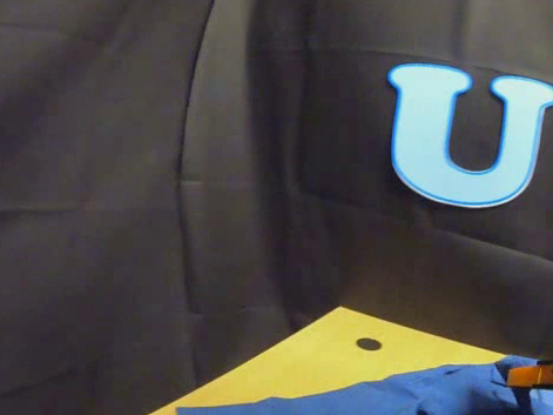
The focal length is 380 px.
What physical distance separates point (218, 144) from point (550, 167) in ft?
2.267

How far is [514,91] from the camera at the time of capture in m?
0.537

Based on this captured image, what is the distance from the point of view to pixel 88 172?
0.696m

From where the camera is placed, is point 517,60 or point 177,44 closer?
point 517,60

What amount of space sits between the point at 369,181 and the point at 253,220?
31.1 cm

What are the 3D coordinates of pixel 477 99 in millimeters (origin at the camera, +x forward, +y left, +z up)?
(589, -347, 240)

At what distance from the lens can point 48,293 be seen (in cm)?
62.4

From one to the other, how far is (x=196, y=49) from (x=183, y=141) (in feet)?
0.859

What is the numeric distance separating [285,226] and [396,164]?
32.7 centimetres

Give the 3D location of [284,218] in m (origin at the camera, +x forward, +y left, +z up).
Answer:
(0.906, -0.019, -0.028)

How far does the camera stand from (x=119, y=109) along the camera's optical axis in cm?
72.8

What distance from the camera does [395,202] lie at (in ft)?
2.381

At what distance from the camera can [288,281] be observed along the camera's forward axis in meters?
0.951

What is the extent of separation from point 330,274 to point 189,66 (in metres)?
0.663

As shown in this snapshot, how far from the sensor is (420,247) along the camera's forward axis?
27.99 inches

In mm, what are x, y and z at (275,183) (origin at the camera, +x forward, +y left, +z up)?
(902, 4, 64)

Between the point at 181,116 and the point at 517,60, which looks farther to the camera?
the point at 181,116

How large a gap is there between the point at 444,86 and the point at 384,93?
12.3cm

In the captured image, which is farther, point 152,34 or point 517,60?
point 152,34

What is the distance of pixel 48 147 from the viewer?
2.056 feet

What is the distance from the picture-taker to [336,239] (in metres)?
0.833
